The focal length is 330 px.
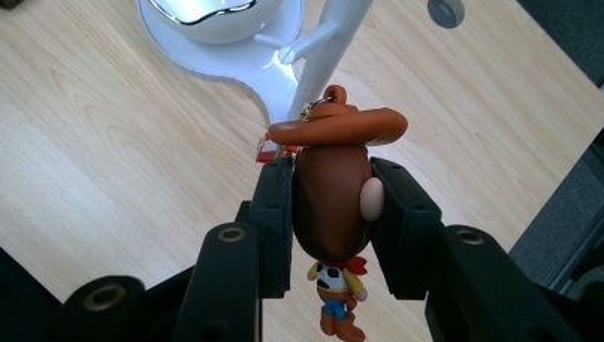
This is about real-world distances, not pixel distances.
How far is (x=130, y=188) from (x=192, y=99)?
107 mm

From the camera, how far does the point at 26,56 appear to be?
12.30 inches

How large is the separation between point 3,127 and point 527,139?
1.835 ft

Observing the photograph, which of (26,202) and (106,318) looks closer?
(106,318)

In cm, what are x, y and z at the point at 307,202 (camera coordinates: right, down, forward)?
(0.1, 0.9, 9.0)

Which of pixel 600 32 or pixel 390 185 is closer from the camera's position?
pixel 390 185

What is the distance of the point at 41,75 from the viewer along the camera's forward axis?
0.313 metres

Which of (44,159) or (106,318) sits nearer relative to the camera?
(106,318)

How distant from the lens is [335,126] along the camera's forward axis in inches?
3.20

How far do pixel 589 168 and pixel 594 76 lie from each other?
38.3 centimetres

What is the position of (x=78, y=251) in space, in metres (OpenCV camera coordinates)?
(-0.208, 0.075, 0.301)

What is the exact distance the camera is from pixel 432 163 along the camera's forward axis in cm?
36.8

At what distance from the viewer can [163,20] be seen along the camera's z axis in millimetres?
274

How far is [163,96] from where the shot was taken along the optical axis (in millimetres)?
328

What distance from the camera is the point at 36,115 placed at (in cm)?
30.8

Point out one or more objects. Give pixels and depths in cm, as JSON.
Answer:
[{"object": "post", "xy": [328, 45], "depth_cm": 16.7}]

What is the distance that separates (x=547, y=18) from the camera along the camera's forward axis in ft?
4.384

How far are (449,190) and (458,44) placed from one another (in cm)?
17.8
